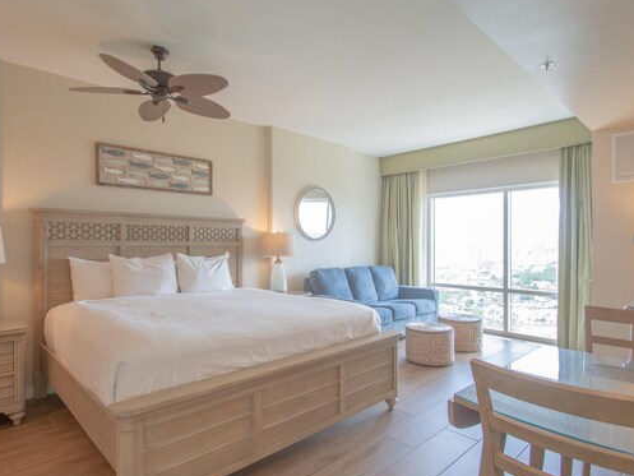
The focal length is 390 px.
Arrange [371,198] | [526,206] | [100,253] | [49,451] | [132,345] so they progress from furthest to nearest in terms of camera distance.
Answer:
[371,198] → [526,206] → [100,253] → [49,451] → [132,345]

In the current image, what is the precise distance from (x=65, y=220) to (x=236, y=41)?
2123 millimetres

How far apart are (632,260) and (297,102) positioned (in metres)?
3.62

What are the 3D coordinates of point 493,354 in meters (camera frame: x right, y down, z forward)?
(2.01, 1.32, 4.49)

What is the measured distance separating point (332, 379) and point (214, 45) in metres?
2.49

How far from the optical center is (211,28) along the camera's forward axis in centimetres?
254

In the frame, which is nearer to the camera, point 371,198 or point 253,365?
point 253,365

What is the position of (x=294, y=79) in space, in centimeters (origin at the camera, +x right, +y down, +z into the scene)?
(-21, -142, 340)

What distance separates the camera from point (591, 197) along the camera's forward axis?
4439 millimetres

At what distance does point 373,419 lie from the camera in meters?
2.88

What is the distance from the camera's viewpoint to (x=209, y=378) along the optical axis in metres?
2.04

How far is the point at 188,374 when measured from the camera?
1.96 metres

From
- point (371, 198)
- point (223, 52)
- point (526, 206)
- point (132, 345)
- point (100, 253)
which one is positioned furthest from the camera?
point (371, 198)

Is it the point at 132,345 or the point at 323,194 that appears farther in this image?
the point at 323,194

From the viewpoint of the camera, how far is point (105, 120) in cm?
361

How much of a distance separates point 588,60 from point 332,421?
9.16 feet

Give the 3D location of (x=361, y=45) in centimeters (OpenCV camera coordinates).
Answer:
(32, -140, 276)

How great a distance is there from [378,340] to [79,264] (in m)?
2.56

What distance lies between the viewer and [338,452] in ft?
8.03

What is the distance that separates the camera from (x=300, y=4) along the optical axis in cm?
227

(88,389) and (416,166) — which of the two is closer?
(88,389)

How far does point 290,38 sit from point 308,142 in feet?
8.65

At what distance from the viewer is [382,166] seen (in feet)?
21.4
